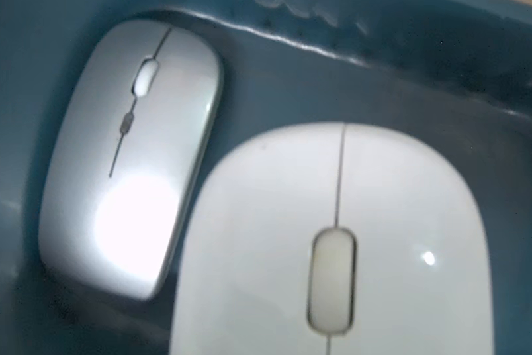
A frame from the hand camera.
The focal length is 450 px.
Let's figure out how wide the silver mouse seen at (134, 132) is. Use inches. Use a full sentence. Side to side, the width of the silver mouse seen at (134, 132) is about 2.3 in.
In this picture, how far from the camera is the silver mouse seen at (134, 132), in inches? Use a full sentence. The camera sees the silver mouse seen at (134, 132) at a depth of 7.0 in.
